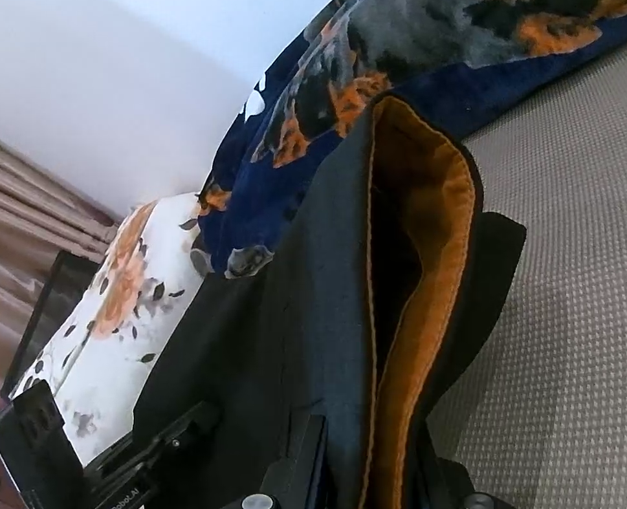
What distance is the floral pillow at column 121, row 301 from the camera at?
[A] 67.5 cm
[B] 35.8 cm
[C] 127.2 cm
[A]
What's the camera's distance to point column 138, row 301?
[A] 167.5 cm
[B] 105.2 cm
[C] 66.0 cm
[C]
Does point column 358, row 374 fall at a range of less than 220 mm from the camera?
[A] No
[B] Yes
[B]
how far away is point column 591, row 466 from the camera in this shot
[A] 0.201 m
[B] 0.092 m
[B]
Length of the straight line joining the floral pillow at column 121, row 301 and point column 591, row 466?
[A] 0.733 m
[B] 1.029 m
[A]
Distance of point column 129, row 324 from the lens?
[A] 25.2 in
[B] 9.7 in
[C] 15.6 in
[A]
